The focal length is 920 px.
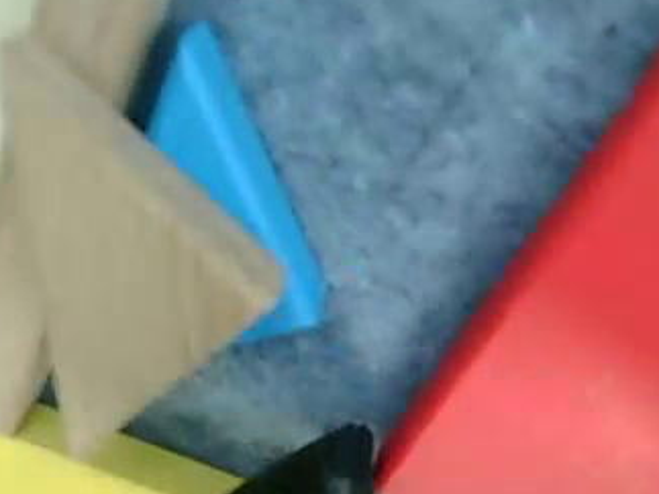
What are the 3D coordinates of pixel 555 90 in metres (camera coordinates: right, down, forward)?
(0.024, -0.017, 0.097)

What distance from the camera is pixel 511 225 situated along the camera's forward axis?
10.5 cm

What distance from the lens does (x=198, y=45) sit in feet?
0.311

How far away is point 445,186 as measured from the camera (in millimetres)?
104

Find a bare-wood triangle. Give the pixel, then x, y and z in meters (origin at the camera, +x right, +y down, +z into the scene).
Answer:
[133, 252], at (-0.020, 0.001, 0.097)

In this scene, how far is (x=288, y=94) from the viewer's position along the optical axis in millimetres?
103

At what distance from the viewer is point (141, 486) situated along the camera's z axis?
0.400ft

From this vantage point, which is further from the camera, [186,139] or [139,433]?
[139,433]

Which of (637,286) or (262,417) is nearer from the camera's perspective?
(637,286)

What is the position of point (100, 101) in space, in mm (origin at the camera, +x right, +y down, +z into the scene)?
(-23, -15, 96)

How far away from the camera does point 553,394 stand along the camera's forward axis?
0.105m

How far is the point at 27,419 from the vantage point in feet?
0.410

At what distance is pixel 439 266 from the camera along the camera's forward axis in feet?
0.358

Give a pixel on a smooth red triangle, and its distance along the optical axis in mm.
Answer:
(633, 386), 103 mm

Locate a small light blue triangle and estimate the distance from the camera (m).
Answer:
(225, 160), 0.098 m

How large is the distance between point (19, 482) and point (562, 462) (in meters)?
0.070

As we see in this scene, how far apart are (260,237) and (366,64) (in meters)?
0.022

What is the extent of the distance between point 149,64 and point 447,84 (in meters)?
0.032
